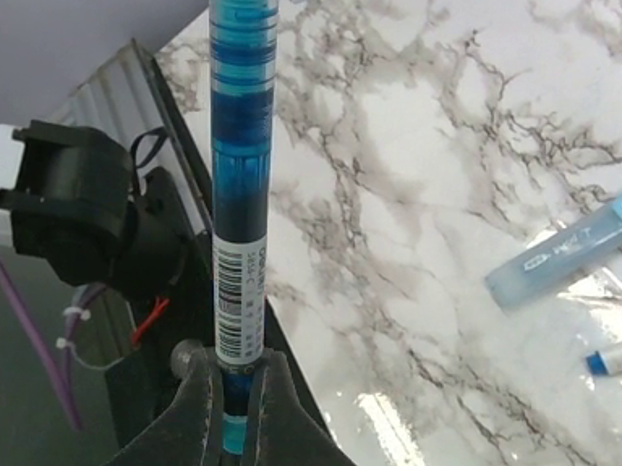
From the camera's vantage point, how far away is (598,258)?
34.4 centimetres

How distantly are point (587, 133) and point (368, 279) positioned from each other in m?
0.153

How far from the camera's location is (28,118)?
68.6cm

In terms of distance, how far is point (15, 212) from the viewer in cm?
36.3

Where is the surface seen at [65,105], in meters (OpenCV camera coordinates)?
(-0.266, -0.137, 0.685)

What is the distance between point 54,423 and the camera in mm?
484

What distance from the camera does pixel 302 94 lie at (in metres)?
0.514

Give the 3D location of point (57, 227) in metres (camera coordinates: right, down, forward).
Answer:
(-0.153, -0.003, 0.377)

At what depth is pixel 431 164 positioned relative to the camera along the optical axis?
0.426 metres

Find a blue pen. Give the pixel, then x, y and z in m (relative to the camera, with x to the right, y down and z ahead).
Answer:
(238, 201), at (-0.012, -0.005, 0.106)

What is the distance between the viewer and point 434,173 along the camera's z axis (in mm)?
421

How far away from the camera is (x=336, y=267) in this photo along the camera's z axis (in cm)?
42.4

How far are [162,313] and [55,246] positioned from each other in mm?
113

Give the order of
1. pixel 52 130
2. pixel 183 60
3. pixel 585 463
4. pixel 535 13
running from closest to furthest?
1. pixel 585 463
2. pixel 52 130
3. pixel 535 13
4. pixel 183 60

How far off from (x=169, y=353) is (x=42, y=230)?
0.133 metres

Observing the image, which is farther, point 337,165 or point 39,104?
point 39,104

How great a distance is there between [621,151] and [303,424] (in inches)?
13.08

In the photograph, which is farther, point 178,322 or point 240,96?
point 178,322
